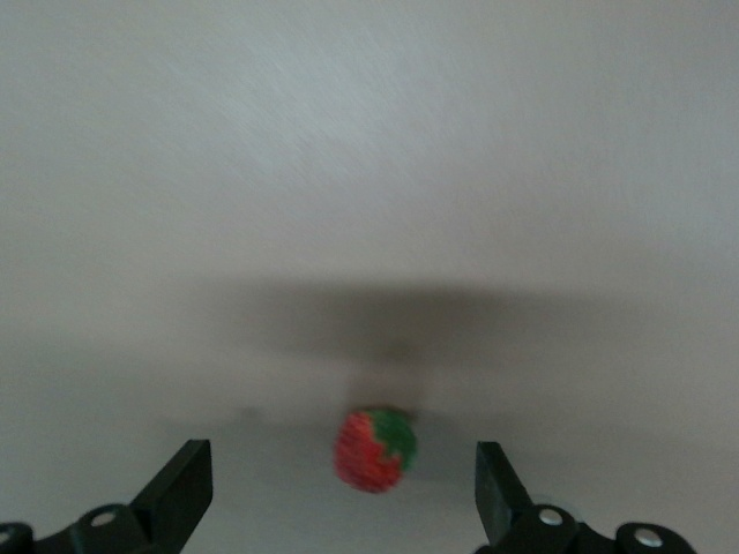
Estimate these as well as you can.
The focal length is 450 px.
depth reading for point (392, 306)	185mm.
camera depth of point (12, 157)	177mm.
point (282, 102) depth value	172mm.
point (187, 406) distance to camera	194mm.
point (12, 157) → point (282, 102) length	111mm.
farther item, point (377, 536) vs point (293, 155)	Point (377, 536).
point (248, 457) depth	198mm.
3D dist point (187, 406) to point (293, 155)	117mm.
